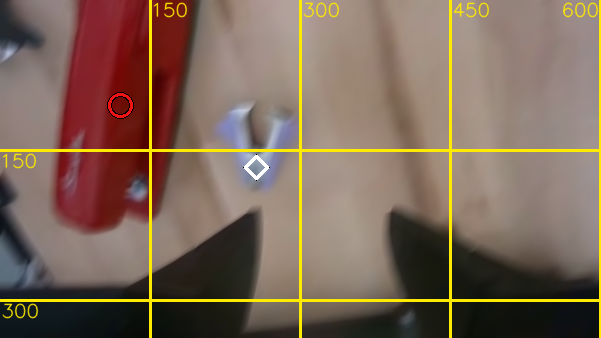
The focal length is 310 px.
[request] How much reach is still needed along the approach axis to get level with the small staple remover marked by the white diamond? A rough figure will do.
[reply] 0.09 m
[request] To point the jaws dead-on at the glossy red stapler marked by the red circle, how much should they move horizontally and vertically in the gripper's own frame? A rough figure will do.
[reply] 0.10 m to the left and 0.03 m up
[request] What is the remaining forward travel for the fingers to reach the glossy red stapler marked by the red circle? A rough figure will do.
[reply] 0.06 m
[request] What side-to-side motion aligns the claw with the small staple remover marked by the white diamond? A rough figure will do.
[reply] 0.04 m to the left
